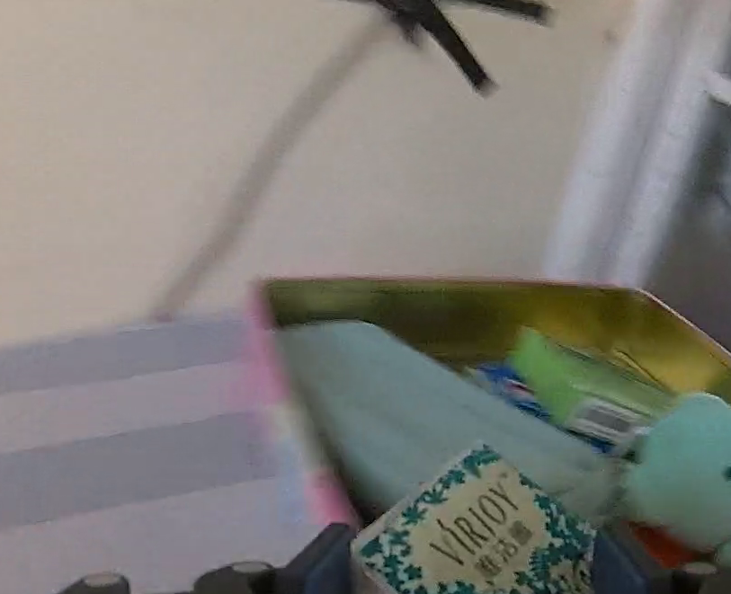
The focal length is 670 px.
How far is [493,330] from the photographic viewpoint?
1.388 feet

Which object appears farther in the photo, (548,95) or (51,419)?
(548,95)

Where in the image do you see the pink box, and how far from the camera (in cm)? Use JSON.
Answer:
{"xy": [673, 326], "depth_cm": 42.2}

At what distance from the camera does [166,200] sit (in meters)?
0.413

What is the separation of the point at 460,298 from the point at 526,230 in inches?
8.86

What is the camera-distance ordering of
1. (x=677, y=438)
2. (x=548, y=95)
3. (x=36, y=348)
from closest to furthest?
(x=677, y=438), (x=36, y=348), (x=548, y=95)

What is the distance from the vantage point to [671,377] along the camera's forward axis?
42.4cm

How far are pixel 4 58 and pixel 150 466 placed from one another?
9.24 inches

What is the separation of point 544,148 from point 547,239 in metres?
0.095

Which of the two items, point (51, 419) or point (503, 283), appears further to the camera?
point (503, 283)

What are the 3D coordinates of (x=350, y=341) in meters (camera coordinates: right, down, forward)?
(-0.008, 0.023, 0.354)

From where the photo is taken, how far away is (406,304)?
397 millimetres

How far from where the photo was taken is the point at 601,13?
21.01 inches

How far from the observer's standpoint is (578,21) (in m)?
0.524

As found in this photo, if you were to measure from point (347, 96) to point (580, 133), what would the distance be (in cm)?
24.6

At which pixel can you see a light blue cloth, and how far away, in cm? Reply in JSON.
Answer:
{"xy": [402, 418], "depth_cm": 28.1}

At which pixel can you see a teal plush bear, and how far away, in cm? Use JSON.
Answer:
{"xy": [717, 490], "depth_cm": 22.6}

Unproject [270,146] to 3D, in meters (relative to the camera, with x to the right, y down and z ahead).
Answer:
(-0.064, -0.099, 0.436)

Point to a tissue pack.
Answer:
[483, 562]

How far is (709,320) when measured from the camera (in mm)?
547

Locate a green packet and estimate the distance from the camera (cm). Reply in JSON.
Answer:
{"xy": [582, 382], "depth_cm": 32.4}

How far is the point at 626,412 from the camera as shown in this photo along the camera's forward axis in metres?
0.301
